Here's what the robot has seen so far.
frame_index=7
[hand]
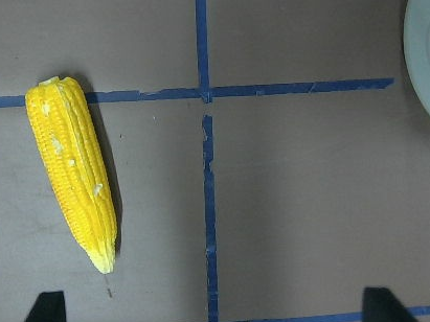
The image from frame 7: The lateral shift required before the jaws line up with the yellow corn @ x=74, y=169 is 10 cm left.
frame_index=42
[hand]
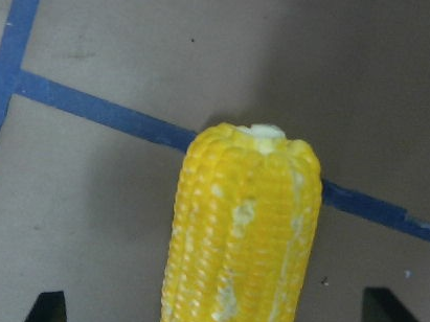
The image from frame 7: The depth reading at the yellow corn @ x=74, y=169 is 42 cm.
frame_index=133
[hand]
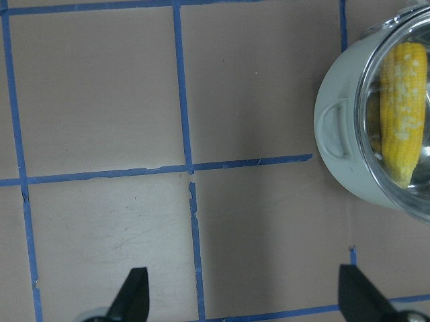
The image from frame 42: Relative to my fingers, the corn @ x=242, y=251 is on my right.
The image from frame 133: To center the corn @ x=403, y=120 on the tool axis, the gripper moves 22 cm right and 8 cm up.
